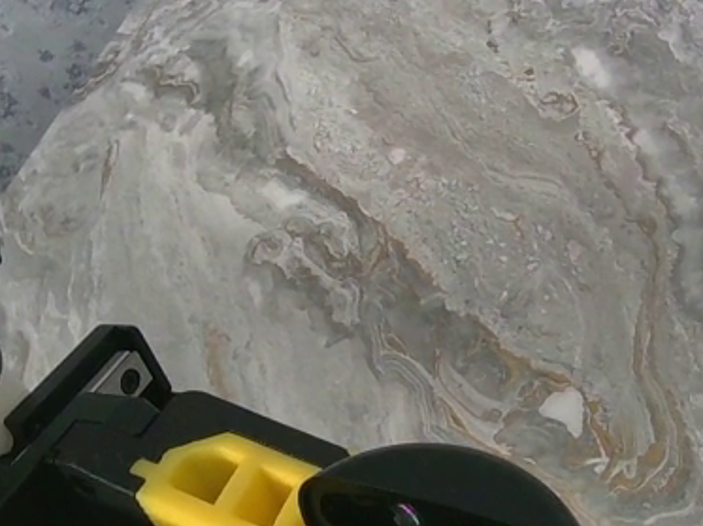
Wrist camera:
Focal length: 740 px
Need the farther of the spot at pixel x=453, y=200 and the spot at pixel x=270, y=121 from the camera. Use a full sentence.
In this photo, of the spot at pixel x=453, y=200 and the spot at pixel x=270, y=121, the more distant one is the spot at pixel x=270, y=121.
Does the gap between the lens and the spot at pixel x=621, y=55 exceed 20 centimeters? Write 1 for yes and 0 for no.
1
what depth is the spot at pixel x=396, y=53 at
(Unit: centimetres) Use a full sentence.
The spot at pixel x=396, y=53 has a depth from the camera of 46.0 centimeters.
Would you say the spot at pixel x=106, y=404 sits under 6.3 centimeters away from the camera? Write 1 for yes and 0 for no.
0
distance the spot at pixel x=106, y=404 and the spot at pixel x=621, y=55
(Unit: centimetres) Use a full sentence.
The spot at pixel x=621, y=55 lies at a distance from the spot at pixel x=106, y=404 of about 32.2 centimeters.
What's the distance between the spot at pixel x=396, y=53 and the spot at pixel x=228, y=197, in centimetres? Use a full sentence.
From the spot at pixel x=396, y=53 to the spot at pixel x=228, y=197 it is 14.1 centimeters.
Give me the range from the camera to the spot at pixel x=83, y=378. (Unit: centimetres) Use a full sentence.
Measured from the camera, the spot at pixel x=83, y=378 is 16.3 centimeters away.
